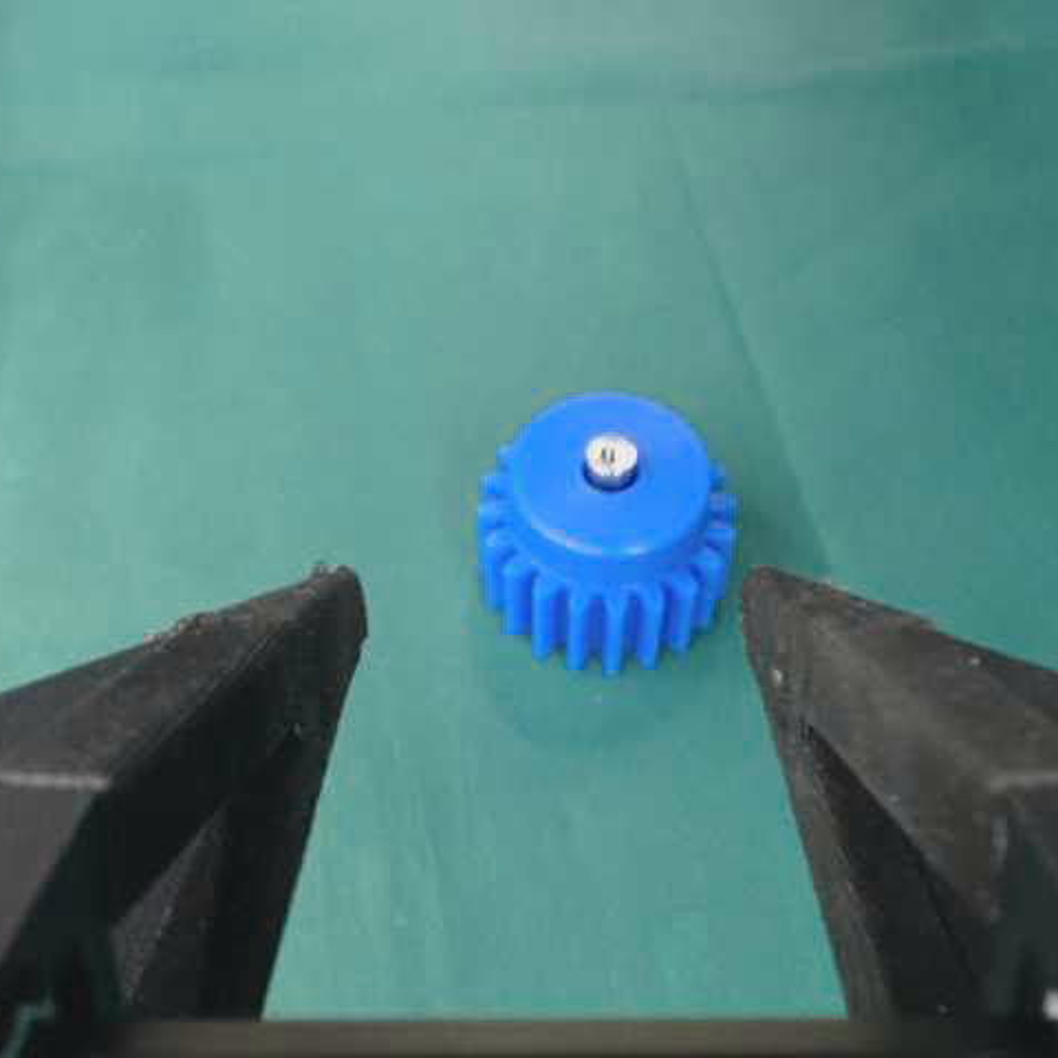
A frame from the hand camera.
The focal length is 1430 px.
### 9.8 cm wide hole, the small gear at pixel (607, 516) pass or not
Yes.

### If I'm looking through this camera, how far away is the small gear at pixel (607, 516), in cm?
Approx. 33 cm.

